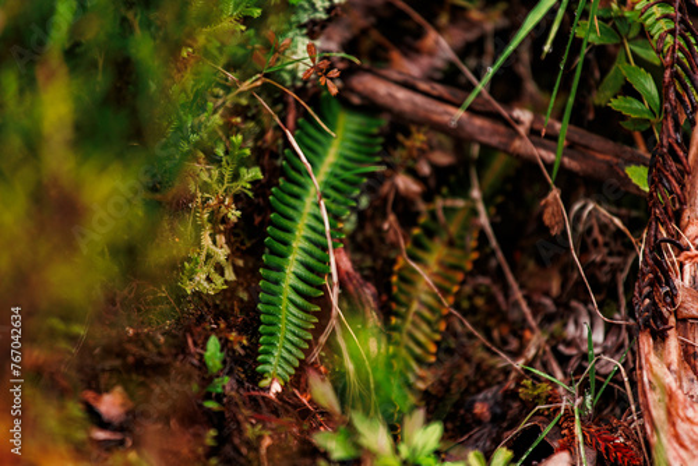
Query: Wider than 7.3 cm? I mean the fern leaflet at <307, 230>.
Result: nope
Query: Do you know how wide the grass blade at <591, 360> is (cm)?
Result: 0.3 cm
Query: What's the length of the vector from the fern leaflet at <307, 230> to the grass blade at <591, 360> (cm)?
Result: 21.0 cm
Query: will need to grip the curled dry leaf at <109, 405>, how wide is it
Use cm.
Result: 2.5 cm
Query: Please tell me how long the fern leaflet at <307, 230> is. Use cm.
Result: 19.9 cm
